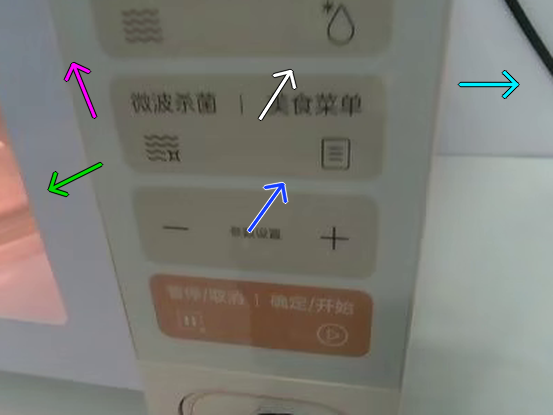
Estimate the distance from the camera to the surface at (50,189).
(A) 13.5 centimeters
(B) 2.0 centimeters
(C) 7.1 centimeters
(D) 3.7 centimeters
A
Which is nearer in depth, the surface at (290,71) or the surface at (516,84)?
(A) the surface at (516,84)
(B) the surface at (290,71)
B
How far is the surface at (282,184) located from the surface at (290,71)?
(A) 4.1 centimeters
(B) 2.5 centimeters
B
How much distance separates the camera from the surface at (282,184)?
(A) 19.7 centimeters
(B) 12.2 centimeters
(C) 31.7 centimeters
B
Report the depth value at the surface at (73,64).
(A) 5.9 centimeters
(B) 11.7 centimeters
B
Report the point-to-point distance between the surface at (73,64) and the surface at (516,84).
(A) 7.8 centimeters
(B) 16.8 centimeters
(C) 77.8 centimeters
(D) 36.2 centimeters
D
